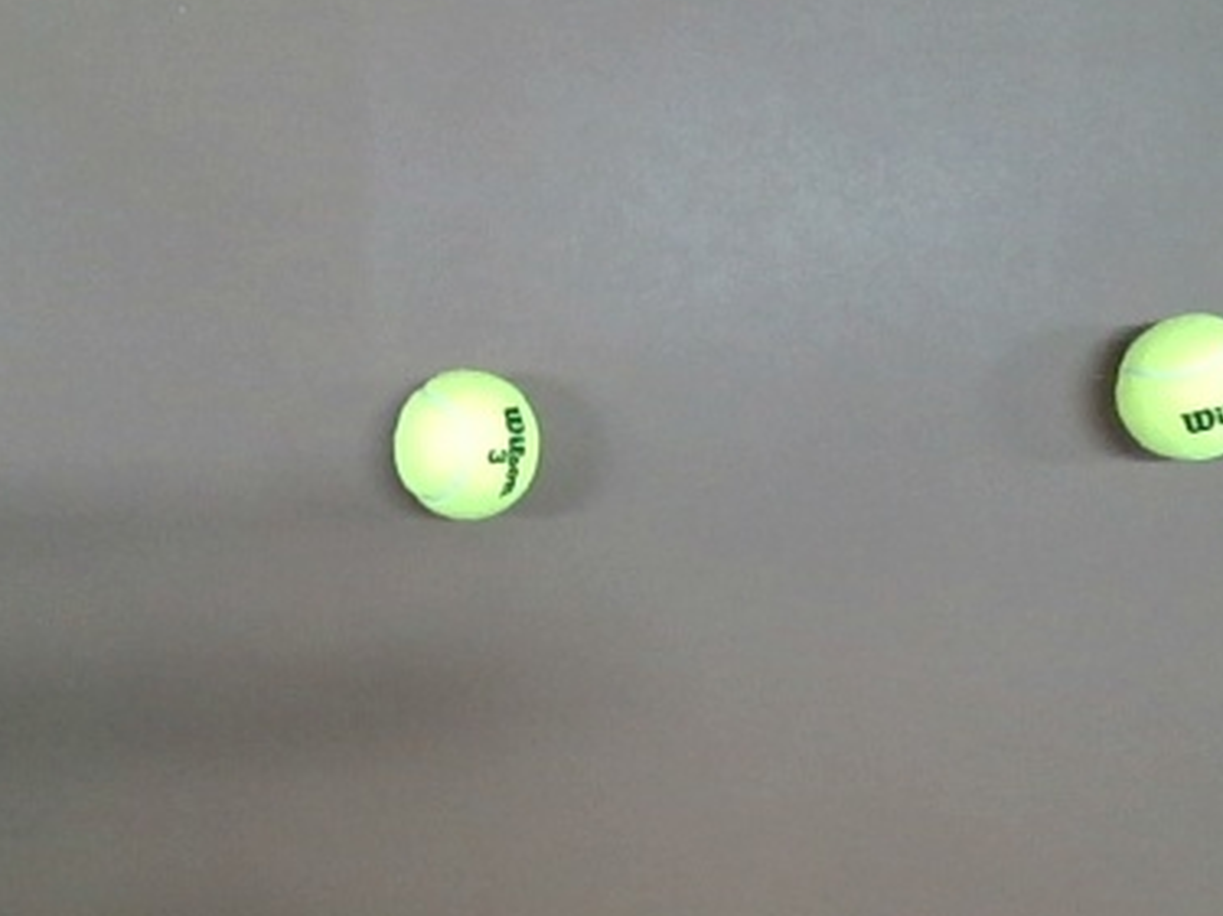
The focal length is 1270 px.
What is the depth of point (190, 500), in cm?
62.3
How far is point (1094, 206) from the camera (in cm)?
60.7
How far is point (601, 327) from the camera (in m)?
0.613
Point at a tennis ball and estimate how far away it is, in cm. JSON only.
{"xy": [464, 431], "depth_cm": 55.7}
